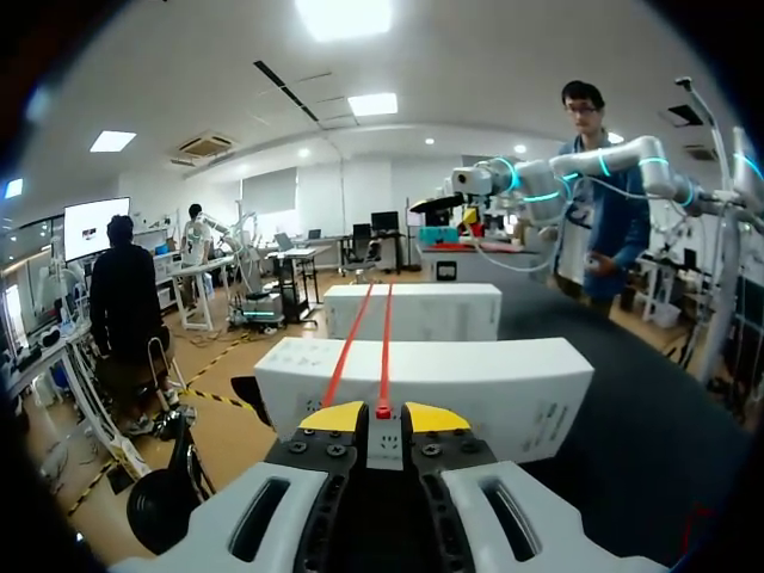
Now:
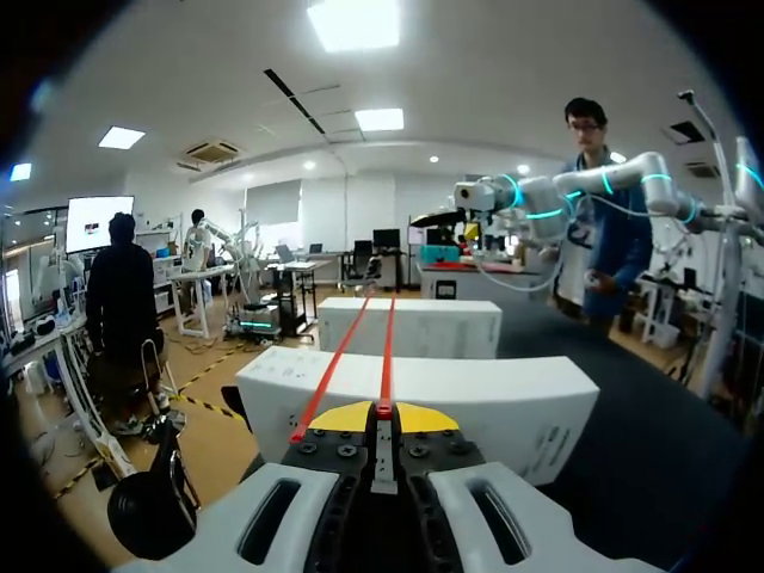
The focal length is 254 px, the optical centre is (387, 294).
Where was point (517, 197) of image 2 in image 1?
[514, 181]
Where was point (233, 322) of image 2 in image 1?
[236, 313]
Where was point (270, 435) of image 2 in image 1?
[289, 421]
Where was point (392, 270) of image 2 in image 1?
[391, 252]
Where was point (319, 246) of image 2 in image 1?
[317, 232]
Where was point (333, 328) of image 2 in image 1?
[339, 315]
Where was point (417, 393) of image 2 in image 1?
[423, 375]
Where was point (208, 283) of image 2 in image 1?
[208, 276]
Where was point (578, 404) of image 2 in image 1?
[574, 382]
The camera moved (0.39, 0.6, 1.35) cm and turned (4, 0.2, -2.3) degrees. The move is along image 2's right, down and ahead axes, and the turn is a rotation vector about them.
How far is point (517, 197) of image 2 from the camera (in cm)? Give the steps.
Match in image 1: (514, 181)
Lens distortion: too large to triangulate
Depth by eye ~ 56.8 cm
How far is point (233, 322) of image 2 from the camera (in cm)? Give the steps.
Match in image 1: (236, 313)
Lens distortion: too large to triangulate
Depth by eye ~ 249.4 cm
